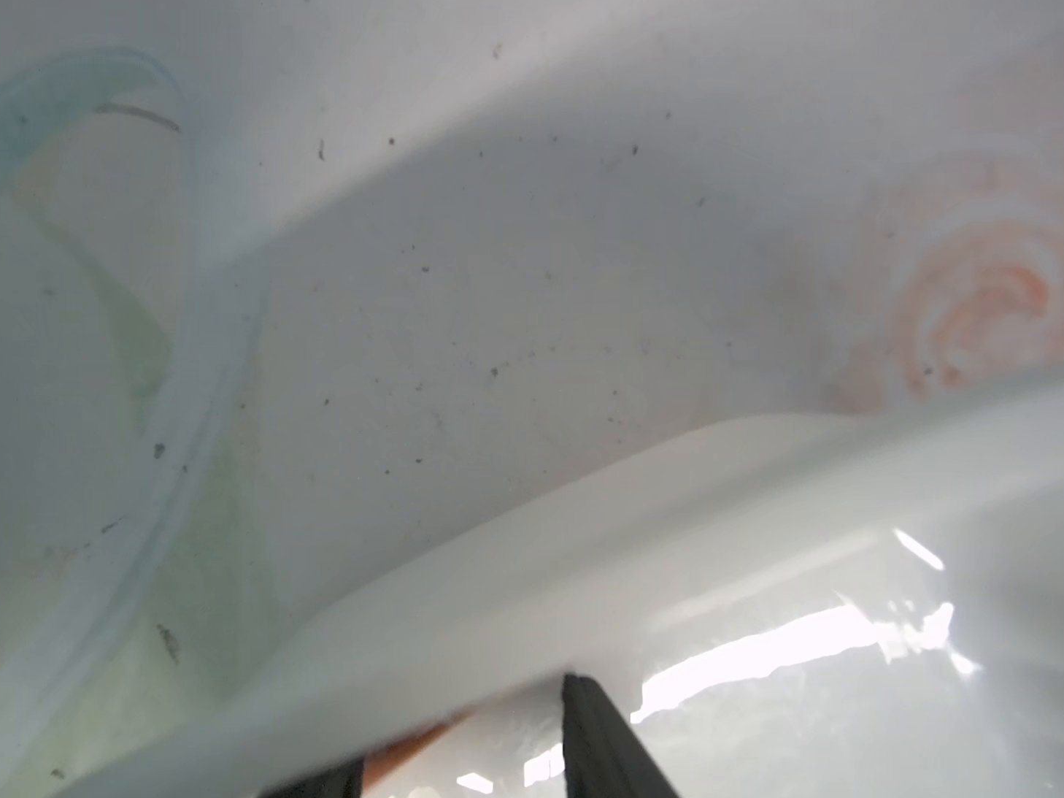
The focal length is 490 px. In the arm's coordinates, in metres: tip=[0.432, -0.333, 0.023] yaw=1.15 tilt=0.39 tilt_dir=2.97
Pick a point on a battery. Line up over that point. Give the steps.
Battery: pixel (415, 744)
Spot straight below the gripper: (466, 682)
Offset right in the picture: about -0.010 m
Offset up in the picture: about -0.012 m
Picture right, in the arm's axes = (cos(yaw), sin(yaw)) = (cos(1.15), sin(1.15)) = (0.408, 0.913)
Picture up, in the arm's axes = (-sin(yaw), cos(yaw)) = (-0.913, 0.408)
Move = offset right * picture right + offset up * picture up = -0.010 * (0.408, 0.913) + (-0.012) * (-0.913, 0.408) = (0.007, -0.014) m
Target = tip + move = (0.432, -0.333) + (0.007, -0.014) = (0.439, -0.347) m
Length of the move = sqrt(0.007^2 + (-0.014)^2) = 0.016 m
Already lined up (within 0.02 m)? 0.016 < 0.02, so yes
